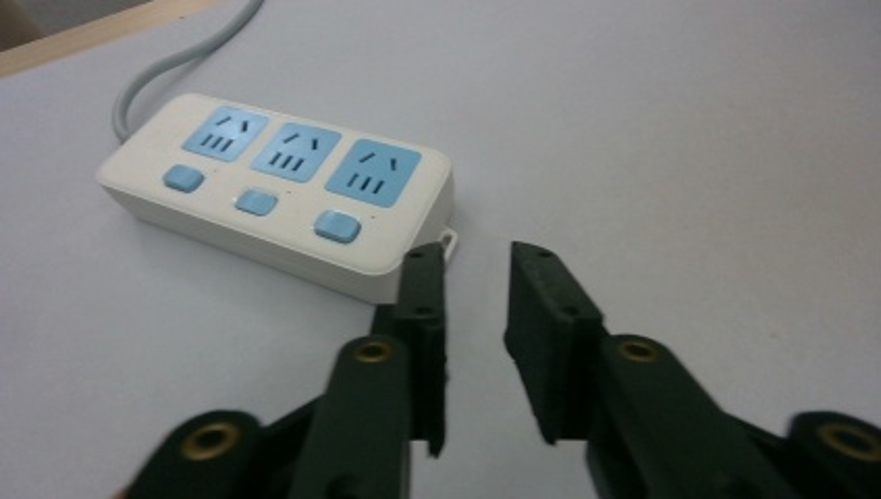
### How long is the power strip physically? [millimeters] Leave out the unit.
173

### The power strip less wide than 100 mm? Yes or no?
Yes

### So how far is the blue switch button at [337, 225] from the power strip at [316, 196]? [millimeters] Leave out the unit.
21

